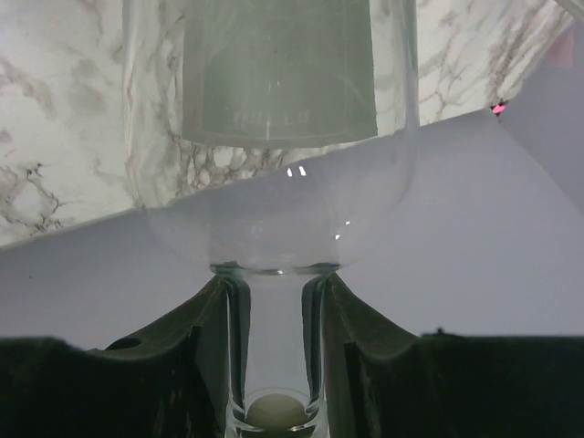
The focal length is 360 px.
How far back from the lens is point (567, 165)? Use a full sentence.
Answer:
The distance from the camera to point (567, 165) is 444 mm.
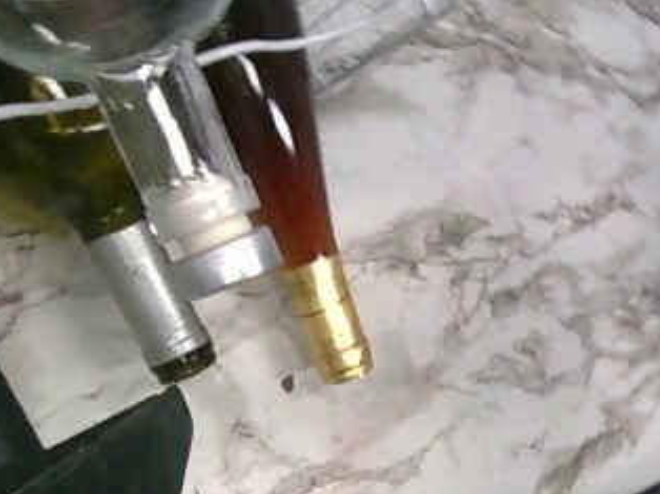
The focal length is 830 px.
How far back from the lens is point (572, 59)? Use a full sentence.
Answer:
The distance from the camera to point (572, 59) is 579 mm.
